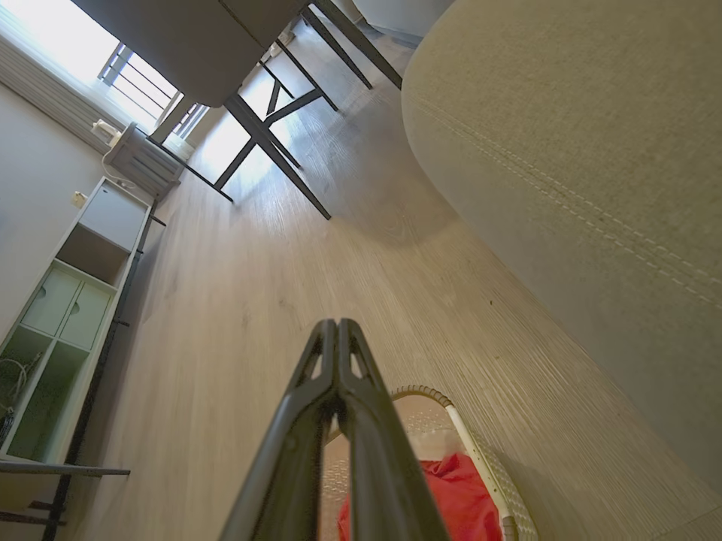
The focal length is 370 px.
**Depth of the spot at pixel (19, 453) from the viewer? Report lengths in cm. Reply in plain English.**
The spot at pixel (19, 453) appears at a camera distance of 140.4 cm.

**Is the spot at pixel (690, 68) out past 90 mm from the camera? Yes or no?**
yes

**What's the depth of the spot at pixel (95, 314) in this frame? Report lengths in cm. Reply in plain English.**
The estimated depth of the spot at pixel (95, 314) from the camera is 171.9 cm.

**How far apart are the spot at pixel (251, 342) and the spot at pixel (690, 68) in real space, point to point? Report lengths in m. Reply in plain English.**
The real-world distance between the spot at pixel (251, 342) and the spot at pixel (690, 68) is approximately 1.032 m.

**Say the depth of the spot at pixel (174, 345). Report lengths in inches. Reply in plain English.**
The distance between the lens and the spot at pixel (174, 345) is 56.6 in.

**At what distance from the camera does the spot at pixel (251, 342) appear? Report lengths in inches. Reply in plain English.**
The estimated depth of the spot at pixel (251, 342) from the camera is 41.2 in.

